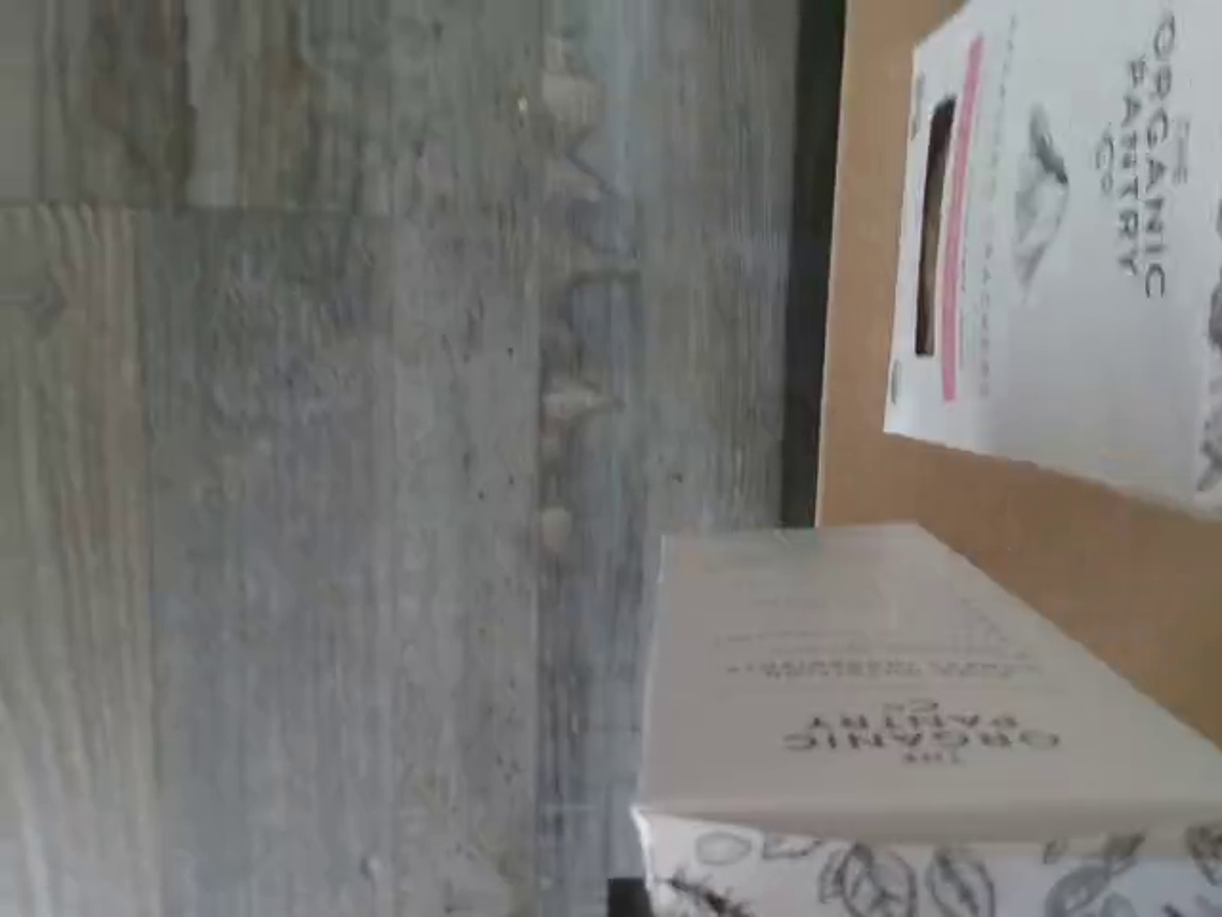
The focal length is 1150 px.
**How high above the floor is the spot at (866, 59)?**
2.7 inches

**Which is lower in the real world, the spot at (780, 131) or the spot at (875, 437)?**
the spot at (780, 131)

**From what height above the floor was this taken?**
17.2 inches

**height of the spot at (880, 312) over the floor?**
2.9 inches

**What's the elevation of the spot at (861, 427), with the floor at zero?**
2.8 inches

